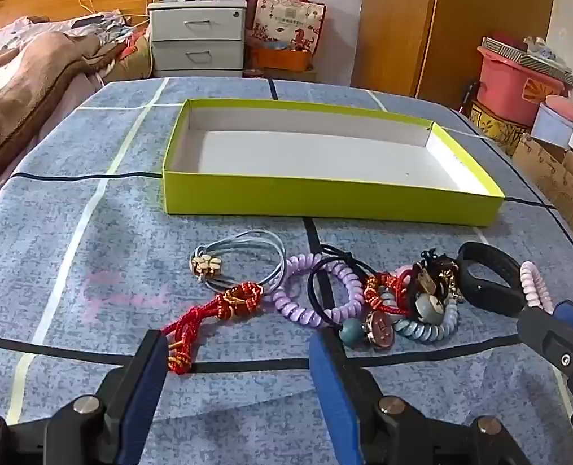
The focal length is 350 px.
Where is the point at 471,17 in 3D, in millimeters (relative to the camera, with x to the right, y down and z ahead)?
(663, -732, 902)

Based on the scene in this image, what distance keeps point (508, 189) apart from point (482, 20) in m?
0.99

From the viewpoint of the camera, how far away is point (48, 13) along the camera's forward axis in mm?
1254

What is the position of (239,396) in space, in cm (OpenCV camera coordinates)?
(-1.9, 7.1, 13.7)

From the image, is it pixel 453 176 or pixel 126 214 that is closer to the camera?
pixel 126 214

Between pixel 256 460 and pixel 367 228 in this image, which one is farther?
pixel 367 228

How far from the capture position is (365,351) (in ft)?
0.55

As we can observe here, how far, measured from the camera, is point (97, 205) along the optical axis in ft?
0.73

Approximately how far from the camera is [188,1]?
1213mm

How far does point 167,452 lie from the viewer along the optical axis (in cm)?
11.4

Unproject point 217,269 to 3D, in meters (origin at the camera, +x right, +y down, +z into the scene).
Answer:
(-0.037, 0.020, 0.183)

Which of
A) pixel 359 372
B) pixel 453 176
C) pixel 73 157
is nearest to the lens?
pixel 359 372

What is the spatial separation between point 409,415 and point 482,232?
245mm

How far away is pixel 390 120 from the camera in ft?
1.18

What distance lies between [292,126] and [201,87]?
0.579 feet

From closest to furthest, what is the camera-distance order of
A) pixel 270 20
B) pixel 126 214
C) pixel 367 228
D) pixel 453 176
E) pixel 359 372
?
1. pixel 359 372
2. pixel 126 214
3. pixel 367 228
4. pixel 453 176
5. pixel 270 20

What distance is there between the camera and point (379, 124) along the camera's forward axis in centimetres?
35.9

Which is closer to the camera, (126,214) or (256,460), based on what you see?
(256,460)

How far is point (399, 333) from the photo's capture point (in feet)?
0.59

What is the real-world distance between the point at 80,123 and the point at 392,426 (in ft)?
1.32

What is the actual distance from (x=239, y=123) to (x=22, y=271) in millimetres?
245

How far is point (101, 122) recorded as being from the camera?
0.33m

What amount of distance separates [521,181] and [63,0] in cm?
203.9
